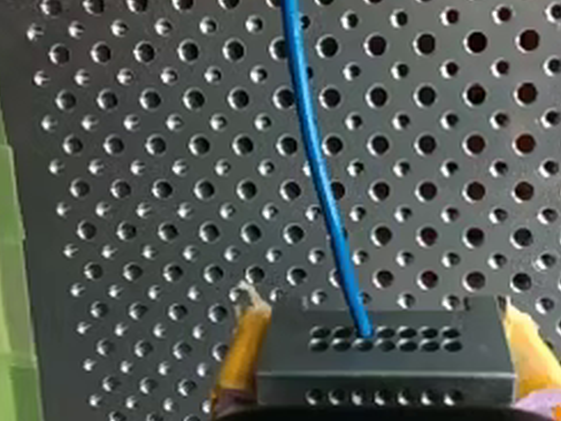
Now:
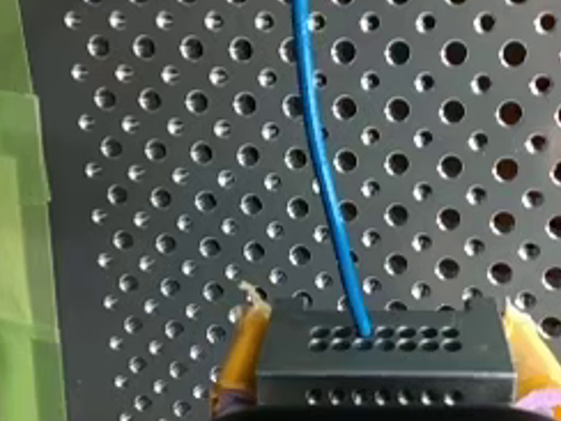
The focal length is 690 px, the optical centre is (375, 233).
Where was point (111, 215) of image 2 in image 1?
[82, 248]
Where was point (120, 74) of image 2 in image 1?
[86, 124]
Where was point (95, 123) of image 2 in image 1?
[64, 167]
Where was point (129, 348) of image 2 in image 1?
[102, 369]
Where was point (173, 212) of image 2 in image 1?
[139, 243]
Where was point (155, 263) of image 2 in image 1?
[123, 290]
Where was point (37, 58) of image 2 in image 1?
[10, 113]
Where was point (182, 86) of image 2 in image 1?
[143, 132]
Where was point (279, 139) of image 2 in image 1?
[231, 173]
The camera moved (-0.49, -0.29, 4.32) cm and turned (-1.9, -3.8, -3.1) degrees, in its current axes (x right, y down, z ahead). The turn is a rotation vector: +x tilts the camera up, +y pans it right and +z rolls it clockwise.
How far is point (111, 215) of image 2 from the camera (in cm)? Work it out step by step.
In image 1: (82, 248)
Lens distortion: small
Corrected for the turn = (82, 248) rotated by (1.9, 3.8, 3.1) degrees = (135, 211)
Parallax in x = 135 - 111 = 24 px
Pixels from centre = 135 - 375 = -240 px
Depth = (focal length · move right - pixels from centre · move ahead) / parallax = (690 · (-0.49) - (-240) · 4.32) / 24 = (-338.1 - (-1036.8)) / 24 = 698.7 / 24 = 29.1 cm
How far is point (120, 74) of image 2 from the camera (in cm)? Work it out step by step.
In image 1: (86, 124)
Lens distortion: small
Corrected for the turn = (86, 124) rotated by (1.9, 3.8, 3.1) degrees = (144, 89)
Parallax in x = 144 - 120 = 24 px
Pixels from centre = 144 - 375 = -231 px
Depth = (focal length · move right - pixels from centre · move ahead) / parallax = (690 · (-0.49) - (-231) · 4.32) / 24 = (-338.1 - (-997.92)) / 24 = 659.82 / 24 = 27.5 cm
